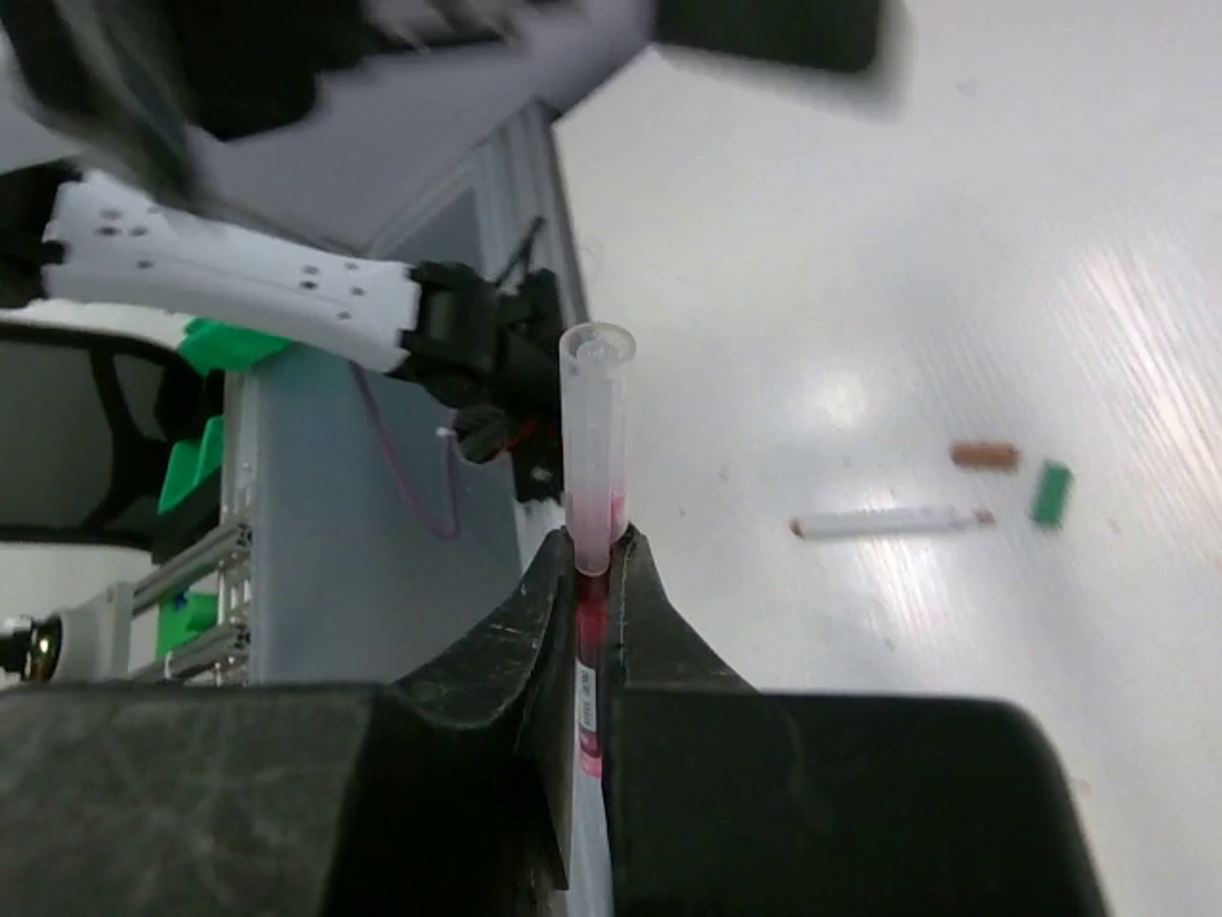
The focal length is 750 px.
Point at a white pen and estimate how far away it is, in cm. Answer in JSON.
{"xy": [902, 520], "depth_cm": 42.4}
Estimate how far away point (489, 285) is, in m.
0.535
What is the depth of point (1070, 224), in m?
0.406
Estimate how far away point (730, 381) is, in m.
0.520
